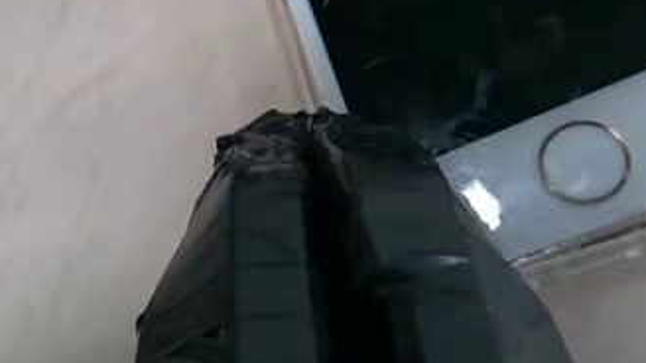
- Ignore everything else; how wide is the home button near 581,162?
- Around 1.0 cm, I'd say.
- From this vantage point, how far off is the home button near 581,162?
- It's 9.1 cm away.
